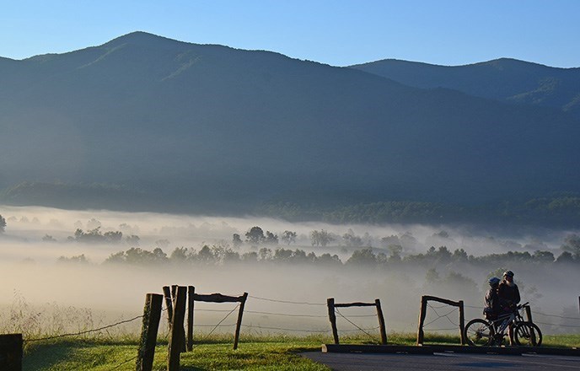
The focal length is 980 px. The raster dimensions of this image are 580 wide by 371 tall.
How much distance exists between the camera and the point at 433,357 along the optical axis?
1038 inches

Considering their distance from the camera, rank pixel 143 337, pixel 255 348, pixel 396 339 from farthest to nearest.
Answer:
pixel 396 339
pixel 255 348
pixel 143 337

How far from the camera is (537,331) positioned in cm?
3166

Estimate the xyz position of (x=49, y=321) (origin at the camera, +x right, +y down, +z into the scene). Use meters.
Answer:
(-10.44, 5.91, 42.44)

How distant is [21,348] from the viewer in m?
14.7

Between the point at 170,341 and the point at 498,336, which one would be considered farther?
the point at 498,336

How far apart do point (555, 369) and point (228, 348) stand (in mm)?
9894

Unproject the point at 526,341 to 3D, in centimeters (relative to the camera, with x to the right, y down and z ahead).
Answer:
(805, 530, 3331)

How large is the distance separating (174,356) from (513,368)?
8.46 m

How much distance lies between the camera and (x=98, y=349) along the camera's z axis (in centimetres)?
3150

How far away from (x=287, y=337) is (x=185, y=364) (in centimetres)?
1421

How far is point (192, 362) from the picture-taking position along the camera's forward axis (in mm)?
23484

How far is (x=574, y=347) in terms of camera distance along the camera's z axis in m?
31.2

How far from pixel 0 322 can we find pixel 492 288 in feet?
59.7

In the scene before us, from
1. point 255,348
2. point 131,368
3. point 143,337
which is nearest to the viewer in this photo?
point 143,337

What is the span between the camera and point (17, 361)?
14.5 m

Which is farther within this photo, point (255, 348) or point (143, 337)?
point (255, 348)

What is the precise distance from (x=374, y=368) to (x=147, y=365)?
233 inches

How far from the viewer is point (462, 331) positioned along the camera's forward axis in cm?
3177

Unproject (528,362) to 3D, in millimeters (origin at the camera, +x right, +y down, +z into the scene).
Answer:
(6061, 4516, 24891)

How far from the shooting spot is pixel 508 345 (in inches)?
1243

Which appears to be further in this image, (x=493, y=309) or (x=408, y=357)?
(x=493, y=309)

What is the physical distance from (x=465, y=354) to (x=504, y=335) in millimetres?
3878
